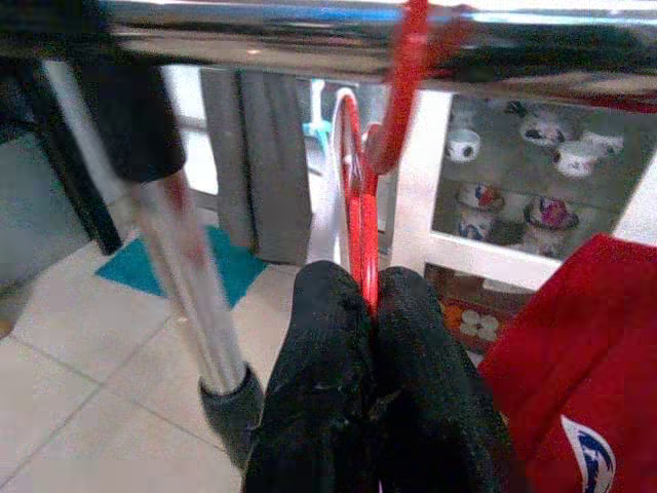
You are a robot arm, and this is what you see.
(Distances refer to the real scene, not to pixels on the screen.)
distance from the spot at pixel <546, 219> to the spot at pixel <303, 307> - 64.3cm
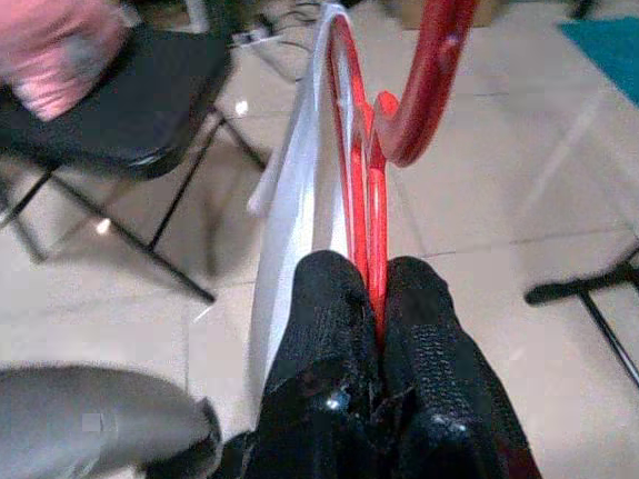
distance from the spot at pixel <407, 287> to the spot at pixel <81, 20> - 87.9cm
